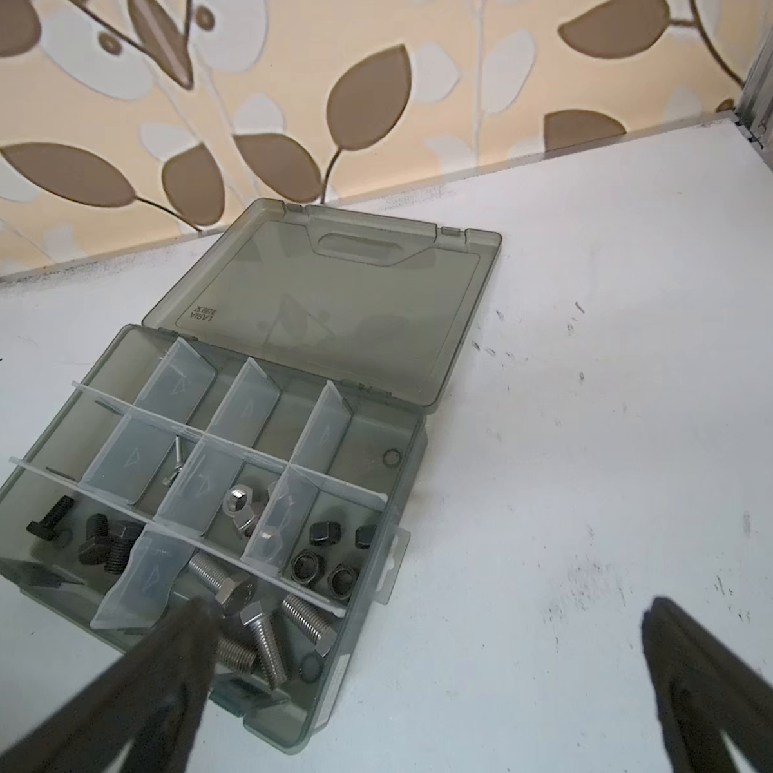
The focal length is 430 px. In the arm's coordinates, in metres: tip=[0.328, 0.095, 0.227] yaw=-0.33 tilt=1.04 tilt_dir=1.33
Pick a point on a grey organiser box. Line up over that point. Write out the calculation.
Grey organiser box: pixel (279, 374)
Where the gripper would land: (476, 652)
Gap right in the image: about -0.149 m
Gap up in the image: about 0.188 m
Image right, in the arm's axes = (cos(yaw), sin(yaw)) = (cos(-0.33), sin(-0.33)) = (0.946, -0.324)
Image up, in the arm's axes = (-sin(yaw), cos(yaw)) = (0.324, 0.946)
Move = gap right * image right + gap up * image up = -0.149 * (0.946, -0.324) + 0.188 * (0.324, 0.946) = (-0.080, 0.226) m
Goal = tip + move = (0.328, 0.095) + (-0.080, 0.226) = (0.248, 0.321) m
Distance to move = sqrt((-0.080)^2 + 0.226^2) = 0.240 m
Lined up before the move (within 0.02 m)? 0.240 >= 0.02, so no
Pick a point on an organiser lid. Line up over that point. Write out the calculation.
Organiser lid: pixel (339, 294)
Where the gripper would land: (476, 652)
Gap right in the image: about -0.116 m
Gap up in the image: about 0.289 m
Image right, in the arm's axes = (cos(yaw), sin(yaw)) = (cos(-0.33), sin(-0.33)) = (0.946, -0.324)
Image up, in the arm's axes = (-sin(yaw), cos(yaw)) = (0.324, 0.946)
Move = gap right * image right + gap up * image up = -0.116 * (0.946, -0.324) + 0.289 * (0.324, 0.946) = (-0.016, 0.311) m
Goal = tip + move = (0.328, 0.095) + (-0.016, 0.311) = (0.312, 0.406) m
Distance to move = sqrt((-0.016)^2 + 0.311^2) = 0.311 m
Lined up before the move (within 0.02 m)? 0.311 >= 0.02, so no
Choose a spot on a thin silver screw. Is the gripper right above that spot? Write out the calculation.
Thin silver screw: pixel (257, 621)
Where the gripper would land: (476, 652)
Gap right in the image: about -0.142 m
Gap up in the image: about 0.018 m
Image right, in the arm's axes = (cos(yaw), sin(yaw)) = (cos(-0.33), sin(-0.33)) = (0.946, -0.324)
Image up, in the arm's axes = (-sin(yaw), cos(yaw)) = (0.324, 0.946)
Move = gap right * image right + gap up * image up = -0.142 * (0.946, -0.324) + 0.018 * (0.324, 0.946) = (-0.128, 0.063) m
Goal = tip + move = (0.328, 0.095) + (-0.128, 0.063) = (0.200, 0.158) m
Distance to move = sqrt((-0.128)^2 + 0.063^2) = 0.143 m
Lined up (within 0.02 m)? 0.143 >= 0.02, so no
